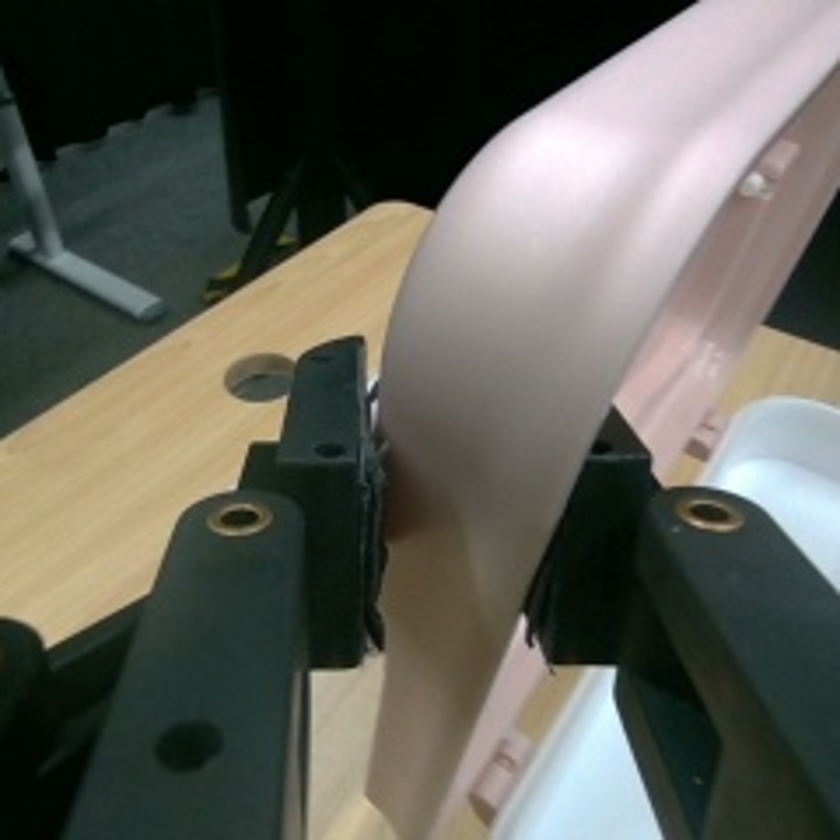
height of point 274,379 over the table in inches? 0.0 inches
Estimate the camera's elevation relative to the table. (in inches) 12.3 inches
